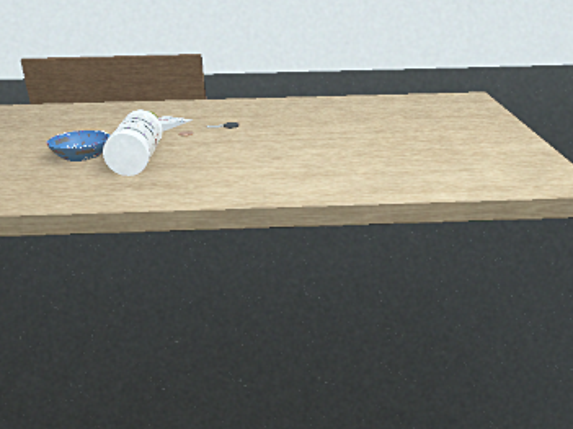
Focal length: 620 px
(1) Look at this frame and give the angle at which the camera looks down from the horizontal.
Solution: About 24 deg
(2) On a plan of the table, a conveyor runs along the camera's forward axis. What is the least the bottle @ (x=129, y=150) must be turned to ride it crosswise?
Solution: About 89 deg
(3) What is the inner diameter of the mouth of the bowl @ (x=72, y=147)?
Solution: About 3 inches
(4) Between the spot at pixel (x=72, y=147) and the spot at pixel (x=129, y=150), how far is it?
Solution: About 4 inches
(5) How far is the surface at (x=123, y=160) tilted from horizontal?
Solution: About 90 deg
